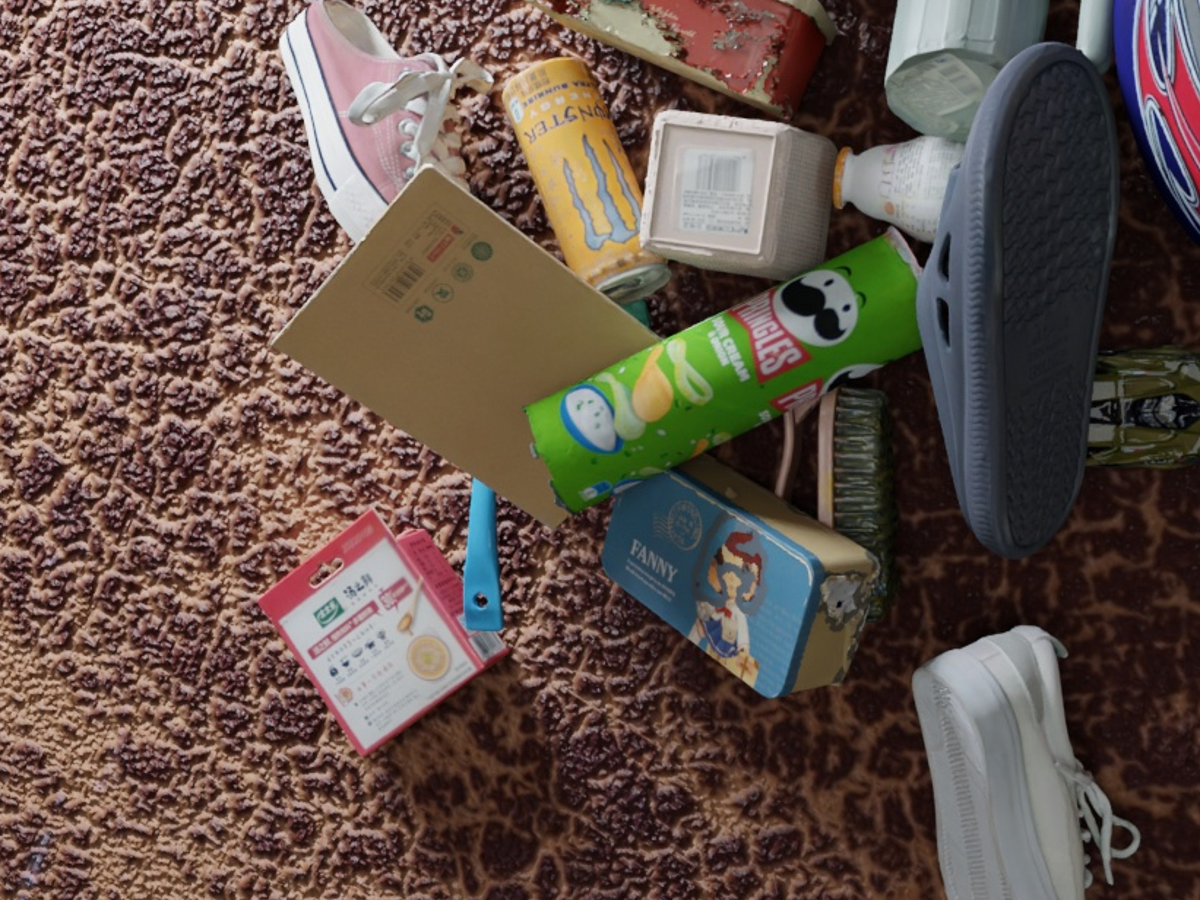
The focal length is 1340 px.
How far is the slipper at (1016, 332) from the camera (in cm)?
69.1
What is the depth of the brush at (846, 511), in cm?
78.8
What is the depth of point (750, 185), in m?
0.722
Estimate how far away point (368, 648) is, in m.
0.860
